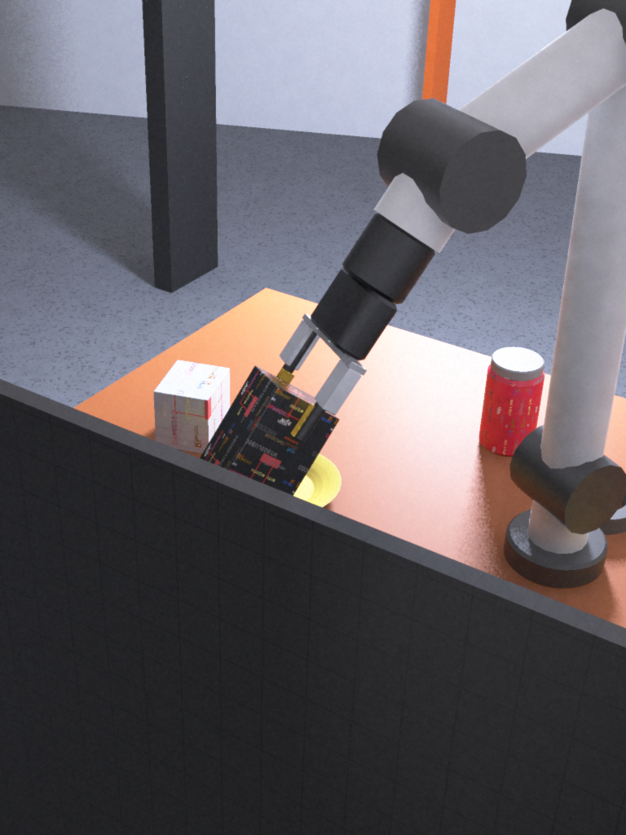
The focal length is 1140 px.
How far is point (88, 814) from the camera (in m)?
1.356
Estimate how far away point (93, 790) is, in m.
1.325
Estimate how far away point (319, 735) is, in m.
1.052
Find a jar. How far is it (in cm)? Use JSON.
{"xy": [511, 399], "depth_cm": 153.0}
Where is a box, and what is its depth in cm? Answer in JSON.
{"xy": [191, 404], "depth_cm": 152.8}
